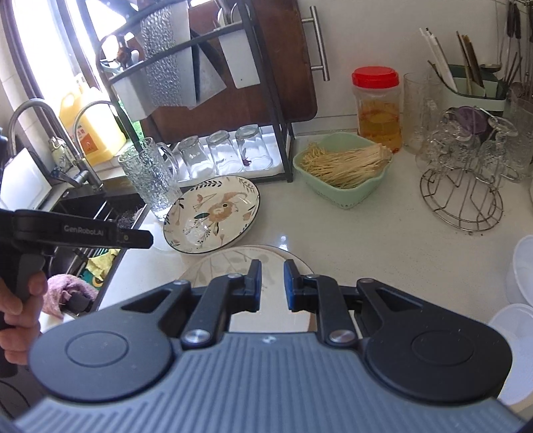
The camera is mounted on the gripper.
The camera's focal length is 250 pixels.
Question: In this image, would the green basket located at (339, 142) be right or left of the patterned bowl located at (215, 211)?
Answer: right

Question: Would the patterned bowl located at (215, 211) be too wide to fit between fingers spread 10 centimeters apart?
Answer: yes

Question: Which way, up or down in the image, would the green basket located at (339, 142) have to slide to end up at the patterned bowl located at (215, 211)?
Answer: down

